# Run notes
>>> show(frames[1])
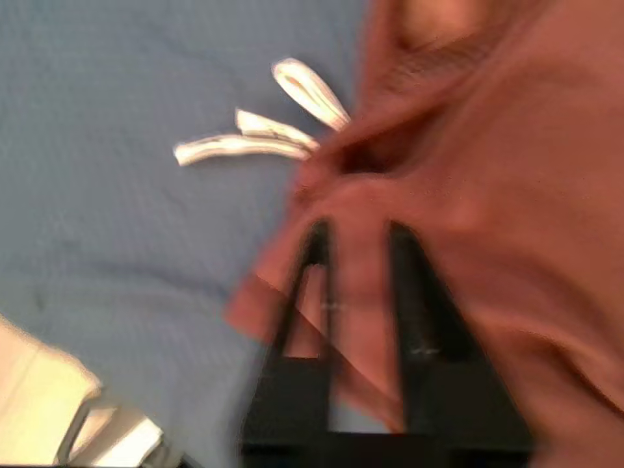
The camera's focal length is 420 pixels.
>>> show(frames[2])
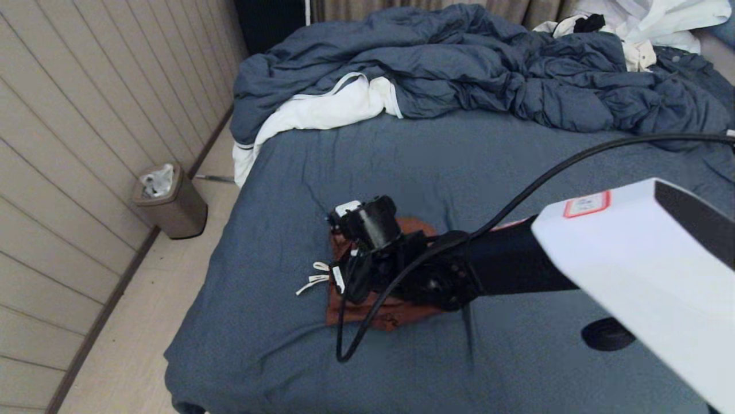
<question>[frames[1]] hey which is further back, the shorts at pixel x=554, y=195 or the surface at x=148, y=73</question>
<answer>The surface at x=148, y=73</answer>
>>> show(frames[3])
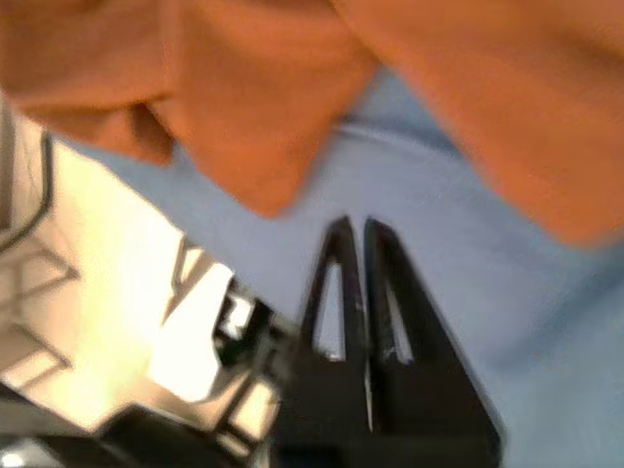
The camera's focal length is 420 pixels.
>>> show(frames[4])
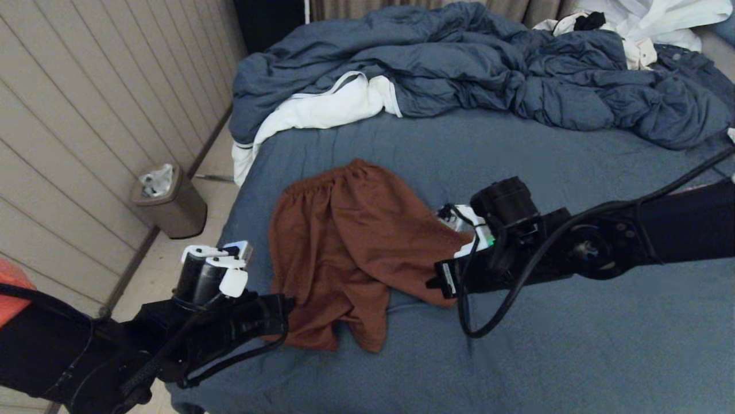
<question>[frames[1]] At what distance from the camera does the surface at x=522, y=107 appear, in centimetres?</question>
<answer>15.7cm</answer>
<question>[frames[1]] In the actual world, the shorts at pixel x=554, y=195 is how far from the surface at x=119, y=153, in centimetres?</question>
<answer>22.5cm</answer>
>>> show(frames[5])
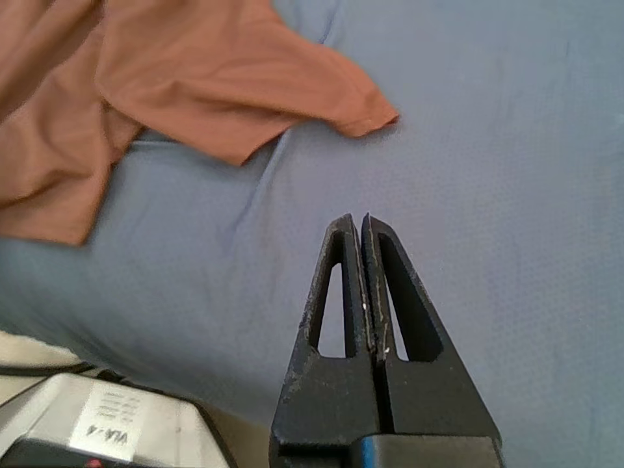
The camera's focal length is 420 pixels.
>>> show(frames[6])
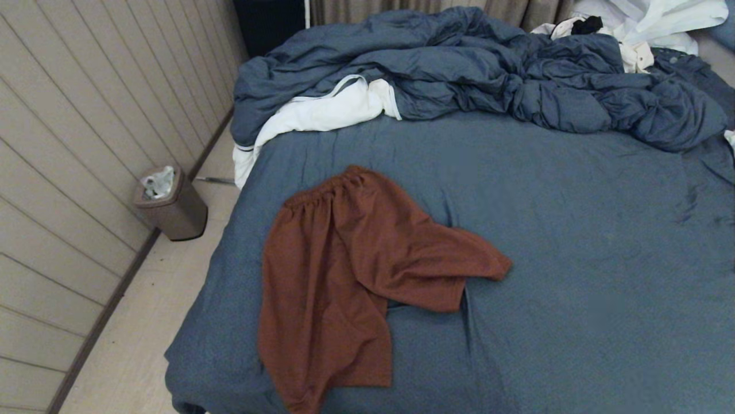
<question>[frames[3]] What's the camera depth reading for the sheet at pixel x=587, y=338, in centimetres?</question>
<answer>20.0cm</answer>
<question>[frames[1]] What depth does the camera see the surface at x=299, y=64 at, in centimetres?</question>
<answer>21.9cm</answer>
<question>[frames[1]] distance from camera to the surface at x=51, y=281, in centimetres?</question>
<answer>26.2cm</answer>
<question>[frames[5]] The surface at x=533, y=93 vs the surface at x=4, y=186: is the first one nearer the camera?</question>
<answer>Nope</answer>
